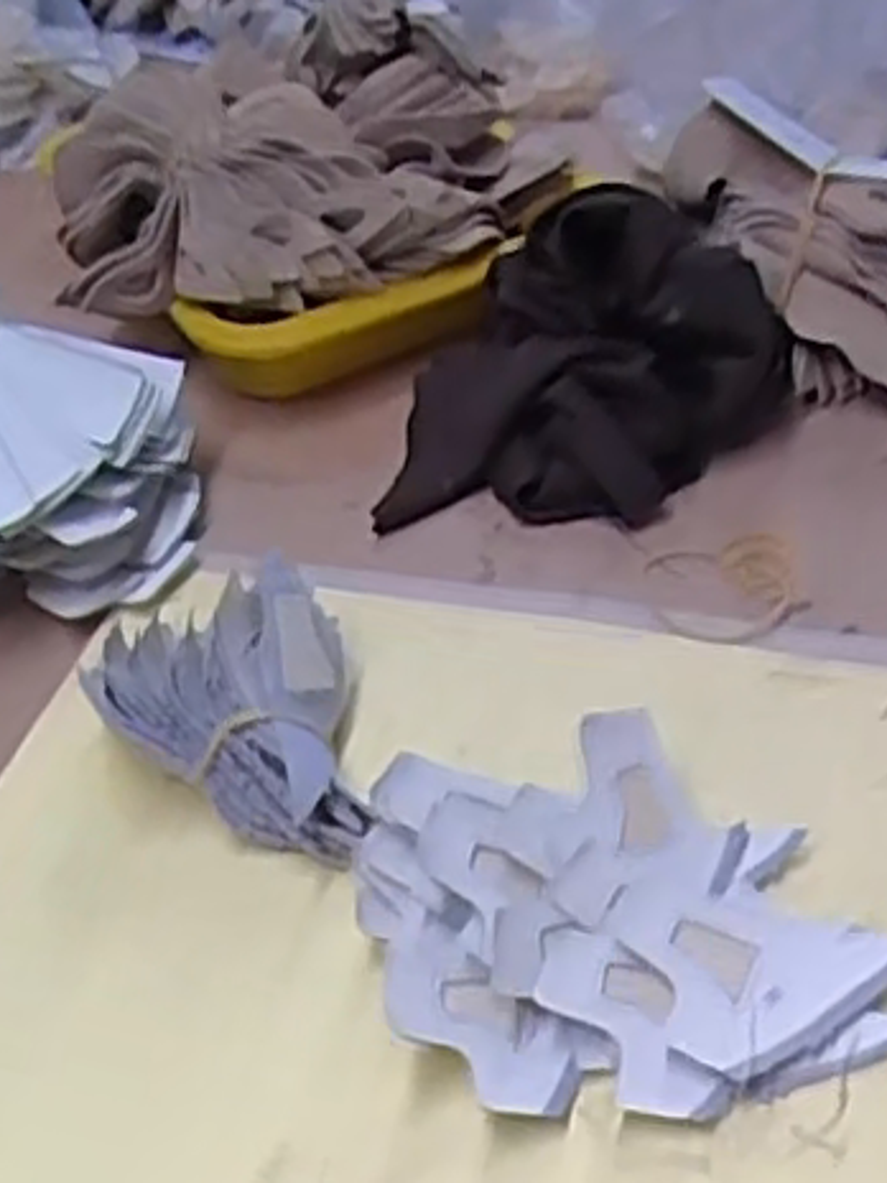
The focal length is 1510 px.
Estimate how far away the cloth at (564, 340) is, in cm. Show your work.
Edge pixels: (415, 377), (789, 377)
Real span ≈ 14.3 cm
Span in the image = 789 - 415 = 374 px
Depth = focal length * real span / span in the image = 1510 * 14.3 / 374 = 57.7 cm
